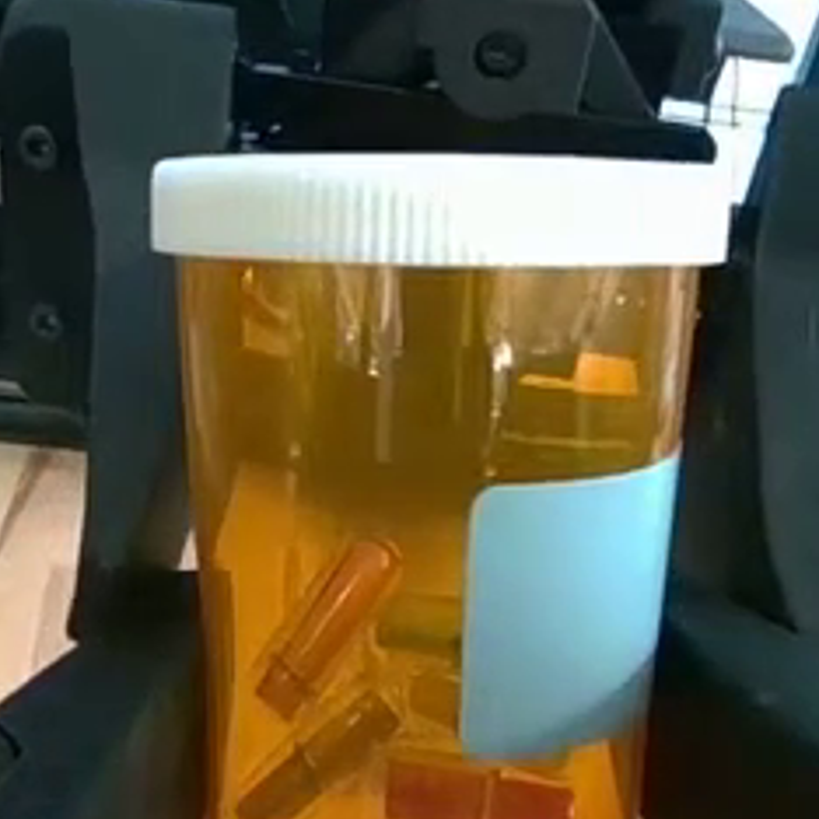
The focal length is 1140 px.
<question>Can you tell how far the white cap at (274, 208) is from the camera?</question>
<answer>8.0 centimeters</answer>
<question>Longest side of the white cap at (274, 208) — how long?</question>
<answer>4.3 centimeters</answer>
